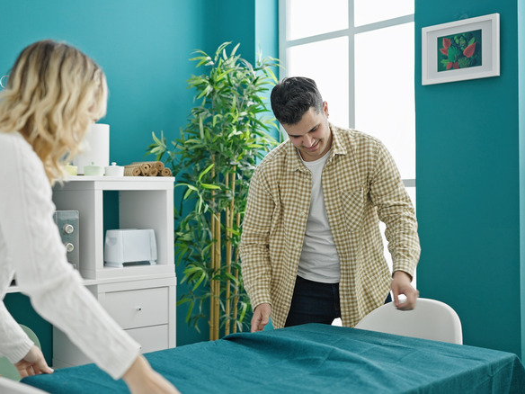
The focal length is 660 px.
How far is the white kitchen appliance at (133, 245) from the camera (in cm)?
335.4
